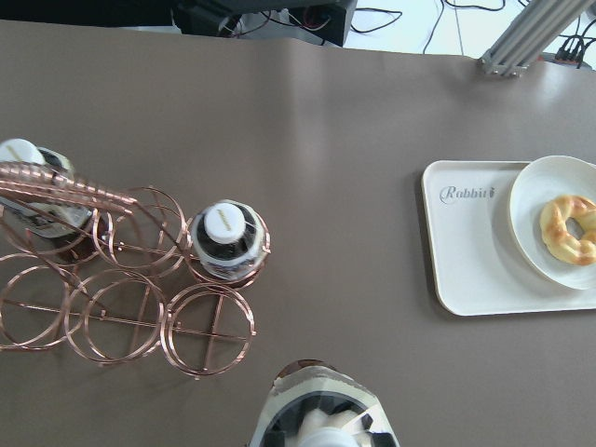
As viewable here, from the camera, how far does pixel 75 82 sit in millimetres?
590

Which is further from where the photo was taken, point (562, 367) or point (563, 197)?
point (563, 197)

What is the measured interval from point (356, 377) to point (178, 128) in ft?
1.313

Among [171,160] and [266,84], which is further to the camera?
[266,84]

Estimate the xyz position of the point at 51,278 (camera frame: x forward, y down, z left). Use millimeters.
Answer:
(510, 62, 291)

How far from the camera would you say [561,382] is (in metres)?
0.570

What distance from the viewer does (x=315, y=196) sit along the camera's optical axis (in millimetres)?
594

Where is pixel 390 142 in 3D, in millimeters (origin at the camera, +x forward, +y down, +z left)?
(637, -122, -136)

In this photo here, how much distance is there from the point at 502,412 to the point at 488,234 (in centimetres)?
23.5

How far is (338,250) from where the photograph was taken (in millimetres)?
576

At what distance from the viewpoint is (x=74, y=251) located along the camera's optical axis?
486 mm

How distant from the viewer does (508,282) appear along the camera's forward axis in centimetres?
59.9

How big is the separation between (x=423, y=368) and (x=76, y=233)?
430mm

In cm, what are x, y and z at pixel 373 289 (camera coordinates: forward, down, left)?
(56.8, 8.3, -9.9)

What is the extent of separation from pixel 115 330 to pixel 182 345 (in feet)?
0.259

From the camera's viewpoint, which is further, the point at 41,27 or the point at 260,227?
the point at 41,27

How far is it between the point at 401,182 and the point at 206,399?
1.262 feet

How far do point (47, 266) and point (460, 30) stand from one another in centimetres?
81.7

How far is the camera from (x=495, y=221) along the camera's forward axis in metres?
0.625

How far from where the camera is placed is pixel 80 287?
509 millimetres

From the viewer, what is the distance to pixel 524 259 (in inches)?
24.14

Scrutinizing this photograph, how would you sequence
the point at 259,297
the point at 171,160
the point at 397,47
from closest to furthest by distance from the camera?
the point at 259,297, the point at 171,160, the point at 397,47

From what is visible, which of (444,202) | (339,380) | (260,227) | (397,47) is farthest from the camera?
(397,47)
